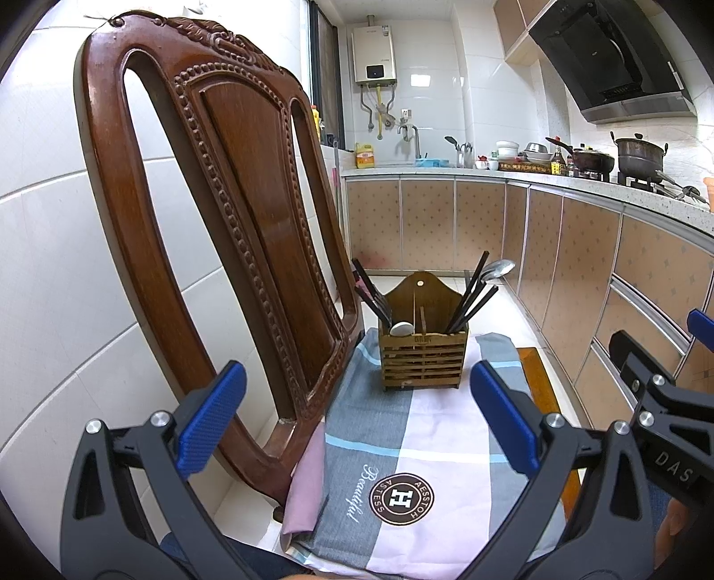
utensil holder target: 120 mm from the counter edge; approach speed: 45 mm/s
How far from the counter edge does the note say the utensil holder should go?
120 mm
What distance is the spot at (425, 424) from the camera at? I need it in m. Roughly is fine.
0.39 m
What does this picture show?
A gripper's view of a utensil holder sitting on a cloth-covered wooden chair in a kitchen.
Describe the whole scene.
A carved wooden chair stands in a white-tiled kitchen, with a striped cloth on its seat and a slatted holder of utensils on top of the cloth. Behind it, a curved counter with patterned tan cabinet doors holds pots, dishes and a faucet, with a dark range hood above. Black gripper arms with blue pads reach in from the bottom and right side.
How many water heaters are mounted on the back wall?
One
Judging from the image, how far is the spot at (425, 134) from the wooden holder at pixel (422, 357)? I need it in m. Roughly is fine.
2.23 m
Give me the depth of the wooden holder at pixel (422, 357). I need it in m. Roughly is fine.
0.43 m
